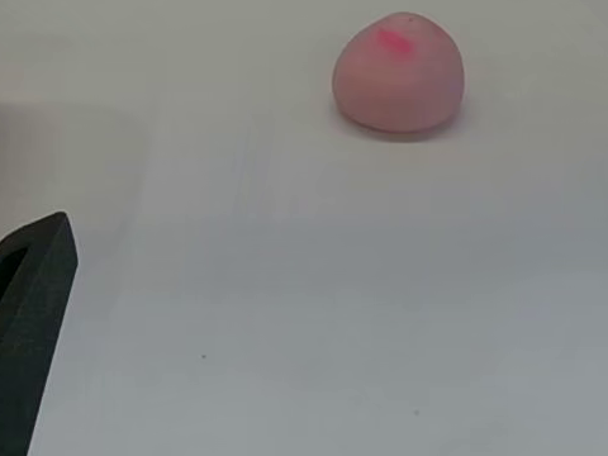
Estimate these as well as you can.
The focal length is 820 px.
- the peach width estimate (mm): 63
